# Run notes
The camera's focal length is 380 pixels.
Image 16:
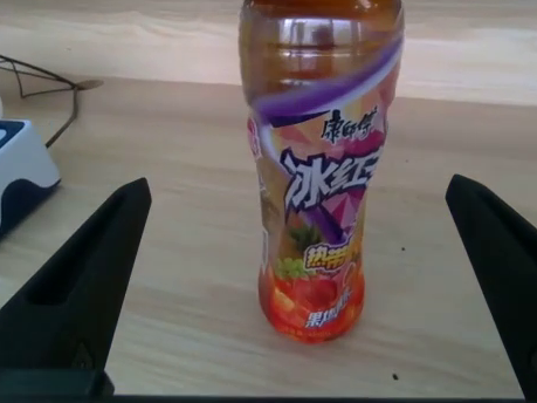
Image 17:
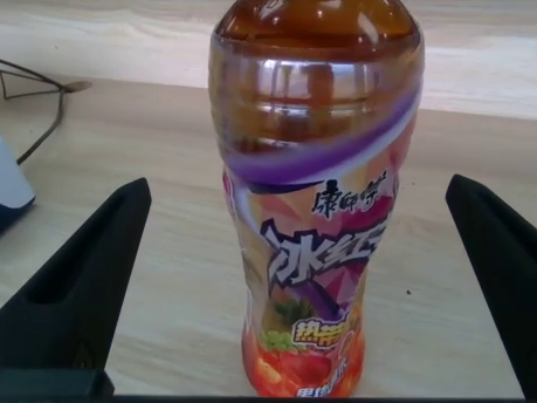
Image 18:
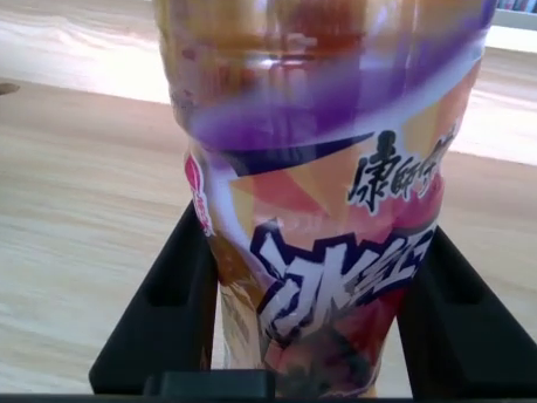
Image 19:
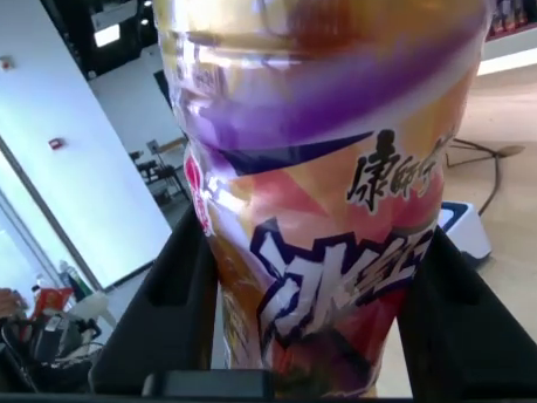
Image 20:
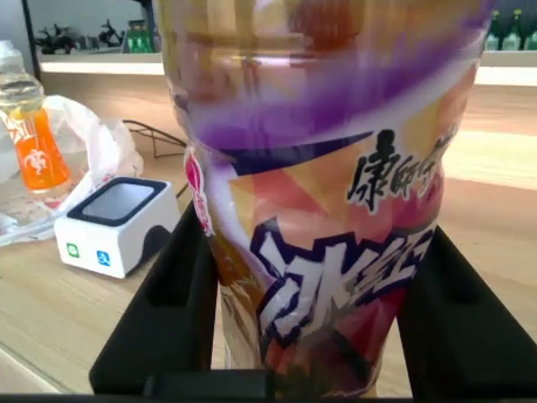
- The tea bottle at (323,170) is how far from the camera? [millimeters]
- The camera is 64 millimeters from the tea bottle at (323,170).
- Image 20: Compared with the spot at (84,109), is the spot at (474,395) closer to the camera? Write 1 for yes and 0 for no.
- 1
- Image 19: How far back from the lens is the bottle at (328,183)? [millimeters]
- Depth: 66 millimeters.
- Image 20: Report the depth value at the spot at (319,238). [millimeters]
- About 71 millimeters.
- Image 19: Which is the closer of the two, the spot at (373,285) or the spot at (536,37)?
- It's the spot at (373,285).
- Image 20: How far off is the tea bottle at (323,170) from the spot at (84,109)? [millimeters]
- About 619 millimeters.
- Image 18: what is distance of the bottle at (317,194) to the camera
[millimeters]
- 67 millimeters from the camera.
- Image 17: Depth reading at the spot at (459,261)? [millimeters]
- Estimated at 256 millimeters.
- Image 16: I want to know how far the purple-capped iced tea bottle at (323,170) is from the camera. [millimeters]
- I'd say 146 millimeters.
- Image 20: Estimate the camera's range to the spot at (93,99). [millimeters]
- Around 925 millimeters.
